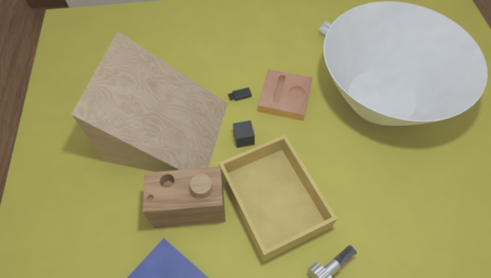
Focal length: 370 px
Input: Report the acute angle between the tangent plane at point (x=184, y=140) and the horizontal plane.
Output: 40 degrees.
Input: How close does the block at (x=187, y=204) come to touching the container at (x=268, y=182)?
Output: 0.2in.
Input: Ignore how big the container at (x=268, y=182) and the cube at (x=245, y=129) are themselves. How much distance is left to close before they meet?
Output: 1.0in.
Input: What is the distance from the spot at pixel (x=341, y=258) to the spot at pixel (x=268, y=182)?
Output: 6.1in.
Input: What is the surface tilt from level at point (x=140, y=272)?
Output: 0 degrees.
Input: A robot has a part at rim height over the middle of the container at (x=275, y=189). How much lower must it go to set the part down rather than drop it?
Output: 1.5in.
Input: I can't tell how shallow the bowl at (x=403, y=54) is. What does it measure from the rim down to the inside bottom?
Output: 4.3in.
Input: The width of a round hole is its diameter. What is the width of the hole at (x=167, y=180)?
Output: 0.8in.
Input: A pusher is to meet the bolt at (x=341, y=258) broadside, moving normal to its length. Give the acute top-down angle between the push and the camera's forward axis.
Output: 37 degrees.
